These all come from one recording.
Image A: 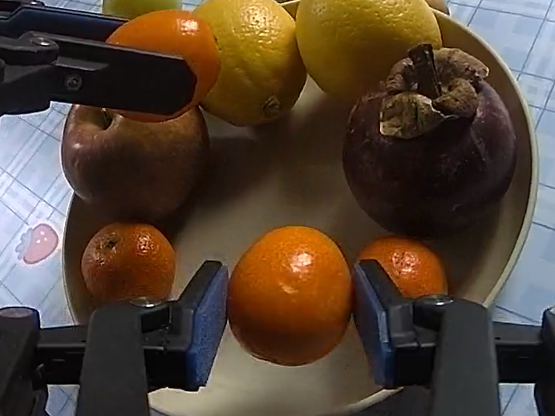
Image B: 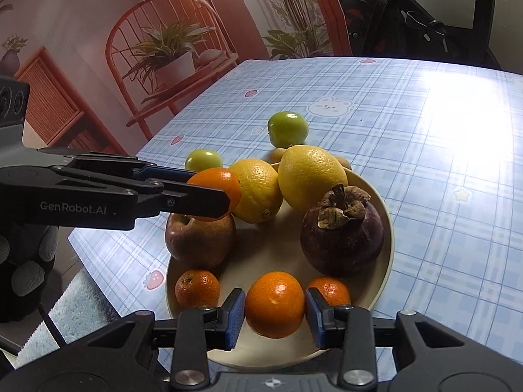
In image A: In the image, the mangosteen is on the right.
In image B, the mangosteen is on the right.
